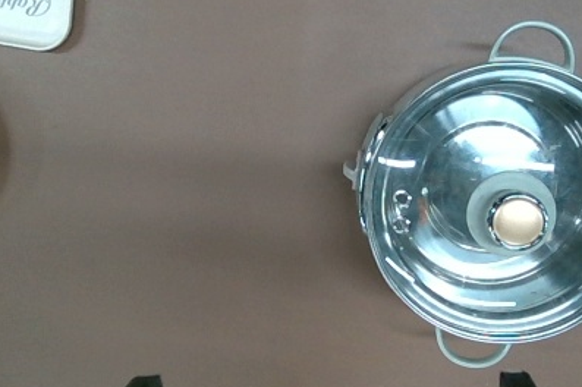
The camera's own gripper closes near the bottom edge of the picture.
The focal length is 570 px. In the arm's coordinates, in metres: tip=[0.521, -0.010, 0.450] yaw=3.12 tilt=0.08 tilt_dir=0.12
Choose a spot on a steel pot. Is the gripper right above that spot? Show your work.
Steel pot: pixel (505, 181)
Going straight down, the gripper lands at: (384, 194)
Gap right in the image: about 0.098 m
Gap up in the image: about 0.019 m
Image right, in the arm's axes = (cos(yaw), sin(yaw)) = (cos(3.12), sin(3.12)) = (-1.000, 0.022)
Image up, in the arm's axes = (-sin(yaw), cos(yaw)) = (-0.022, -1.000)
Move = gap right * image right + gap up * image up = 0.098 * (-1.000, 0.022) + 0.019 * (-0.022, -1.000) = (-0.098, -0.017) m
Goal = tip + move = (0.521, -0.010) + (-0.098, -0.017) = (0.423, -0.027) m
Length of the move = sqrt((-0.098)^2 + (-0.017)^2) = 0.099 m
Lined up (within 0.02 m)? 0.099 >= 0.02, so no
